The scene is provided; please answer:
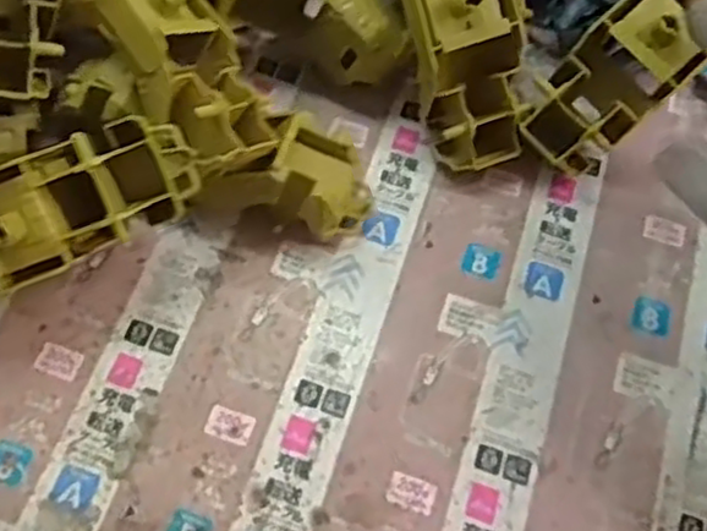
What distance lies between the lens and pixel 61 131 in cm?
44.8

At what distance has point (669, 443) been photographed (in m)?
0.44

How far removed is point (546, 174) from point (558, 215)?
0.03 m

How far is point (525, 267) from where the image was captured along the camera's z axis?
1.552ft

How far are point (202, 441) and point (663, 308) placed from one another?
258 mm

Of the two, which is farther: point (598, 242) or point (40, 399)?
point (598, 242)

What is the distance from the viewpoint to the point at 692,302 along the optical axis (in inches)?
18.52

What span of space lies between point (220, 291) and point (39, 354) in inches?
3.93

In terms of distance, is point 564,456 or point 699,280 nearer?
point 564,456

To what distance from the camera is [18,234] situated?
386mm

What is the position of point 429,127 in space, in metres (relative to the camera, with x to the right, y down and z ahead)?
(0.045, -0.082, 0.499)

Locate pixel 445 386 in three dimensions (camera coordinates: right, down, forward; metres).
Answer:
(0.048, 0.063, 0.440)

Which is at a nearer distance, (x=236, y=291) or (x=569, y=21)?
(x=236, y=291)

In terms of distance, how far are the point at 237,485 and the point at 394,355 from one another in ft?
0.34

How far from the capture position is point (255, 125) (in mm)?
428

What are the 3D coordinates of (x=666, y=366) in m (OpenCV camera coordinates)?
(0.165, 0.053, 0.455)

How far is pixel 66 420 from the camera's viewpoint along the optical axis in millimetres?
414

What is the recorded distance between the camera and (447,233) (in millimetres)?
479

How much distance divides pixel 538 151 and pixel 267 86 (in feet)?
0.55

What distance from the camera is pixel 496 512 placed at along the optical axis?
41.5cm

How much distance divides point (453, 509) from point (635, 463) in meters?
0.10
